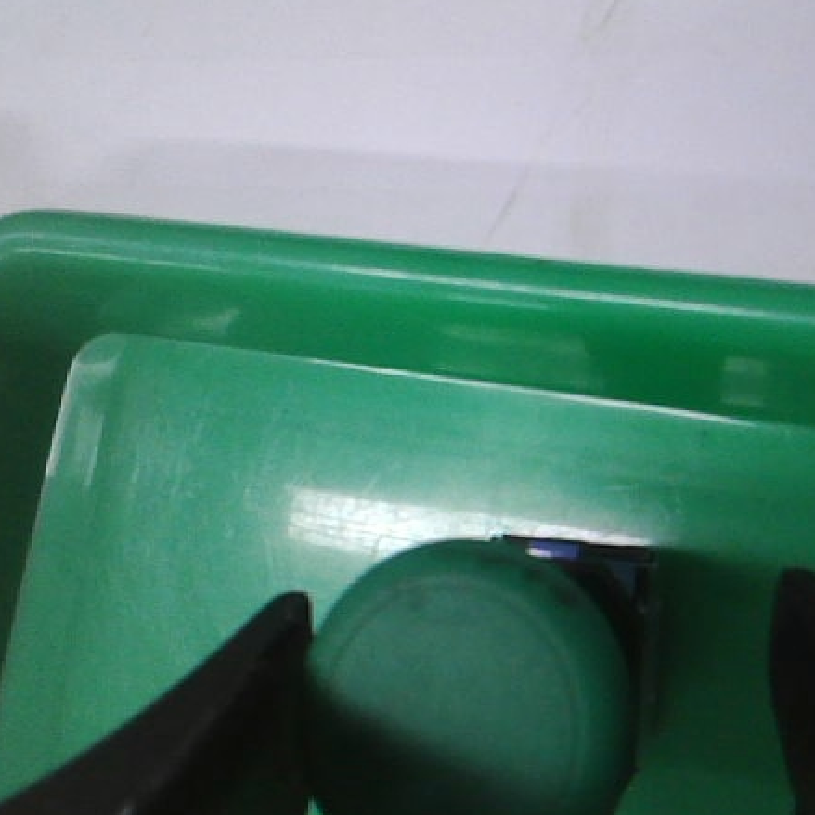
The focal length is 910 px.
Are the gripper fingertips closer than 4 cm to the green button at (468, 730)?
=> yes
